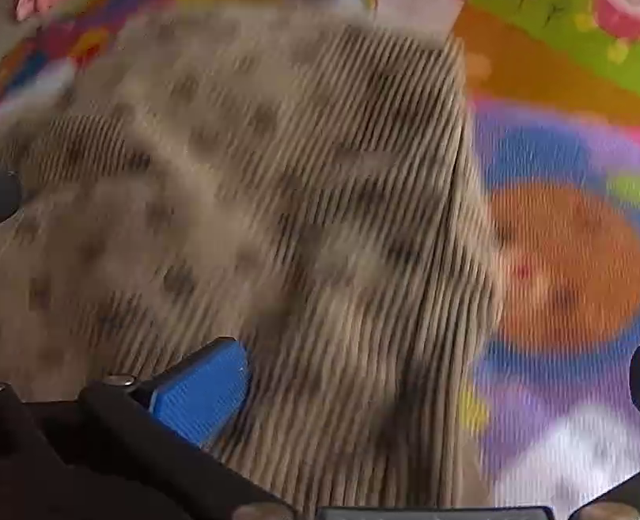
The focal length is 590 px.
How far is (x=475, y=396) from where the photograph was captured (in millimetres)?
182

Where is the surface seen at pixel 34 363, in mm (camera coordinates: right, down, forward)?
(-88, 32, 163)

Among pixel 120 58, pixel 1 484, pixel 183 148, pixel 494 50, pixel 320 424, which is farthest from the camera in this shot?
pixel 494 50

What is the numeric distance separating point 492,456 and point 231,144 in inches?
5.07

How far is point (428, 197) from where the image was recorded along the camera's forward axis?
19.1 centimetres

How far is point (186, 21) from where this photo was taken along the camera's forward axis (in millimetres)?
227

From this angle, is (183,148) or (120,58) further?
(120,58)

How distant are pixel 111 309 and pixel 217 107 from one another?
0.08 meters

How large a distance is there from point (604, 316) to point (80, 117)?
0.667ft

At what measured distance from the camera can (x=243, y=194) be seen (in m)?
0.19

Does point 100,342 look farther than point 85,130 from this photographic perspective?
No

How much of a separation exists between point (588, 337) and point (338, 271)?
3.53 inches

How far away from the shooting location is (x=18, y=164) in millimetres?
212

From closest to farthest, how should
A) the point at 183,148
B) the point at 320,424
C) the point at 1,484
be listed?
1. the point at 1,484
2. the point at 320,424
3. the point at 183,148

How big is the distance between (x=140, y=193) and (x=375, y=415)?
0.10m

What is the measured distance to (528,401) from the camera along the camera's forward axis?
17.6 centimetres

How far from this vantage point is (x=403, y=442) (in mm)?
149

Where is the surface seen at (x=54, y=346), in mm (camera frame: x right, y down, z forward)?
(-81, 27, 165)

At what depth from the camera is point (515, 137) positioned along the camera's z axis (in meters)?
0.26

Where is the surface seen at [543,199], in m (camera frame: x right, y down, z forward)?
(0.092, -0.024, 0.232)

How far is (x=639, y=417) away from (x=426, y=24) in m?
0.40

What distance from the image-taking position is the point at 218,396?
0.406 ft
